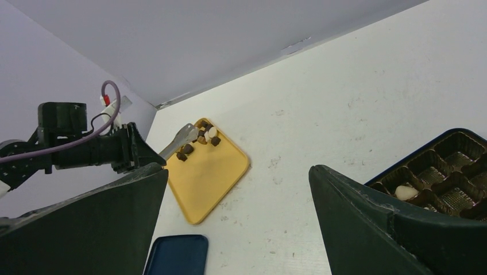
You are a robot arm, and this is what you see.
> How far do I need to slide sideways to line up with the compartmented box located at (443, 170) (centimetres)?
30 centimetres right
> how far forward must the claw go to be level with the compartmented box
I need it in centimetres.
12 centimetres
